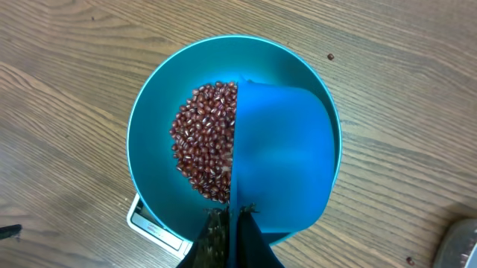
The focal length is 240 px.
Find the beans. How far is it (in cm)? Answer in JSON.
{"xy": [201, 141], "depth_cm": 23.2}
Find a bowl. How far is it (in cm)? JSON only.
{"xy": [149, 127], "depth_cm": 21.3}
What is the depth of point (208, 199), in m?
0.225
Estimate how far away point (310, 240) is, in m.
0.268
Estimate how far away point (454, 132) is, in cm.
25.8
